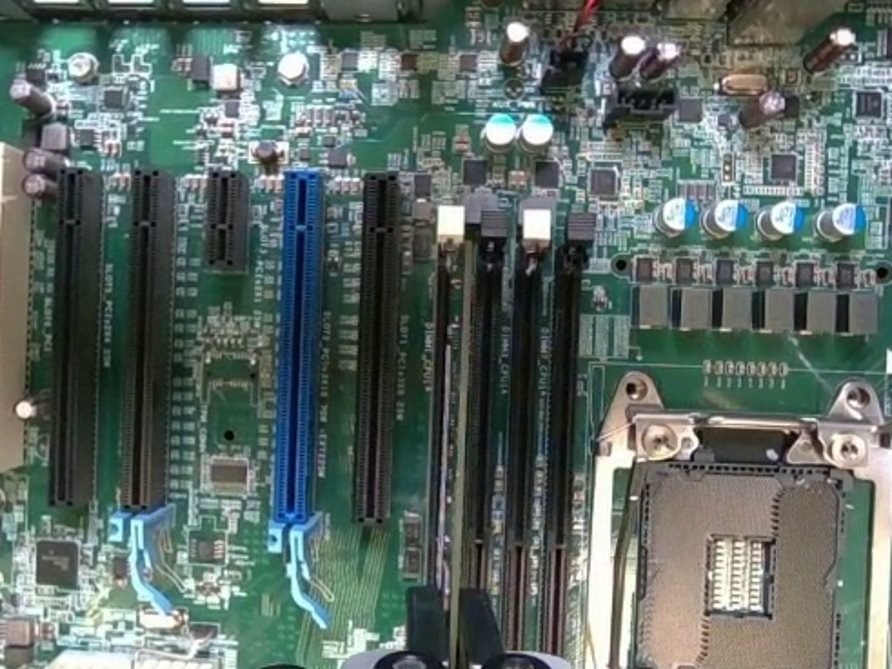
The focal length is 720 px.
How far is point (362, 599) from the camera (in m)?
0.192
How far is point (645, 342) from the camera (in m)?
0.187
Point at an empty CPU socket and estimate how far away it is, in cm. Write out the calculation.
Position in the image: (740, 568)
Opposite edges: (639, 575), (834, 579)
Size in the image = √((834 - 639)² + (579 - 575)²) = 195 px
Actual size ≈ 4.9 cm
Distance = focal length × actual size / size in the image = 720 × 4.9 / 195 = 18.1 cm
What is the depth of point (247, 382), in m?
0.194
